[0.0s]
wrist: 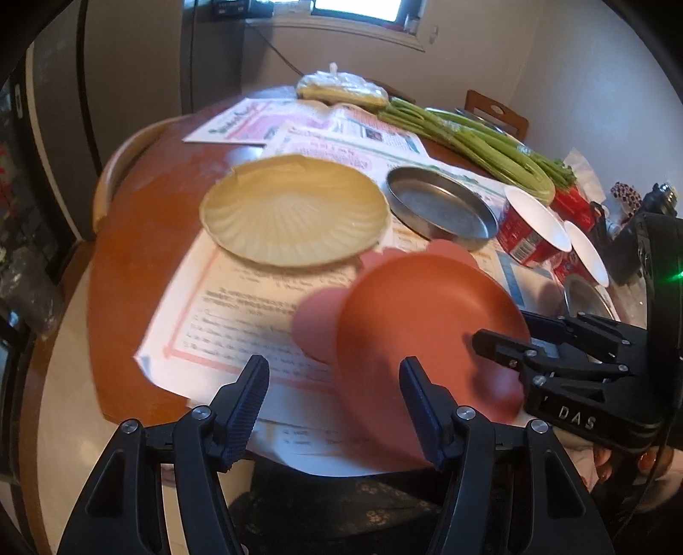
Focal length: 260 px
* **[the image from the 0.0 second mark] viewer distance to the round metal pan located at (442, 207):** 279 millimeters
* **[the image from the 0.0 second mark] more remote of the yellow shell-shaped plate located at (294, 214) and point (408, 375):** the yellow shell-shaped plate located at (294, 214)
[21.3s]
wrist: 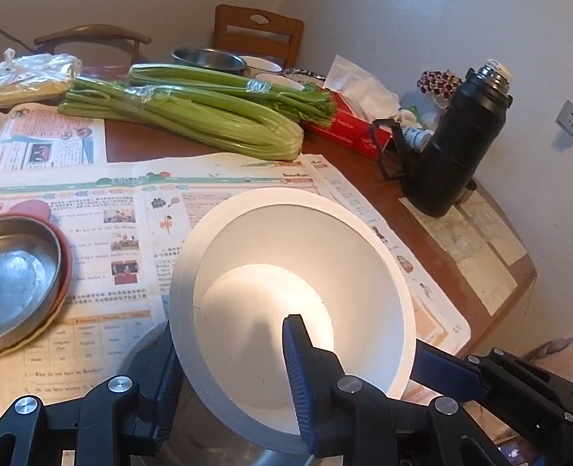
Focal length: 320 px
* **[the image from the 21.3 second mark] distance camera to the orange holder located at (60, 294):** 195 millimeters
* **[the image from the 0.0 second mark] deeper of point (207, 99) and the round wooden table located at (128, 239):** point (207, 99)
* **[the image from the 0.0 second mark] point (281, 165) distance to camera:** 234 millimeters
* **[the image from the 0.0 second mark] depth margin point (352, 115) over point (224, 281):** 246 millimeters
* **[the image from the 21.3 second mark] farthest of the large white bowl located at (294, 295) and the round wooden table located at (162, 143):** the round wooden table
